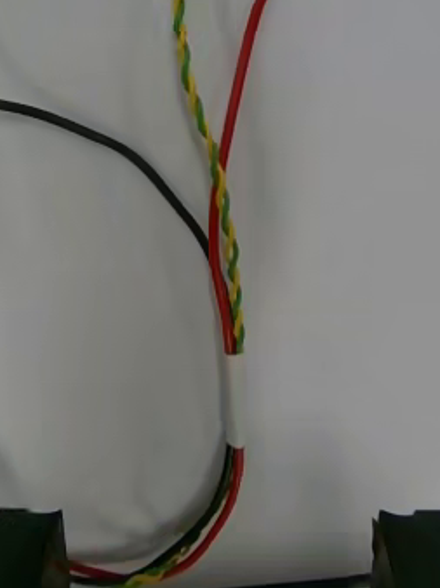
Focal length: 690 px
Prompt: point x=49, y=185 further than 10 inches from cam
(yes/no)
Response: no

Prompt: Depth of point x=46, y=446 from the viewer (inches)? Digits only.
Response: 6.4

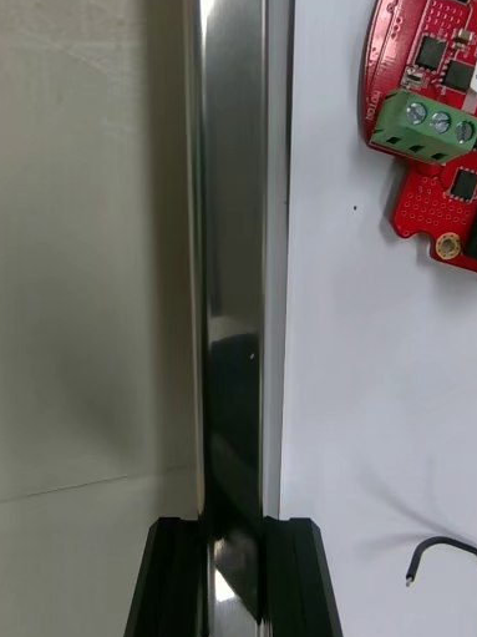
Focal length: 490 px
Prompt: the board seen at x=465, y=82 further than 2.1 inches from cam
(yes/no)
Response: yes

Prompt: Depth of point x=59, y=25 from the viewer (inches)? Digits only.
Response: 3.4

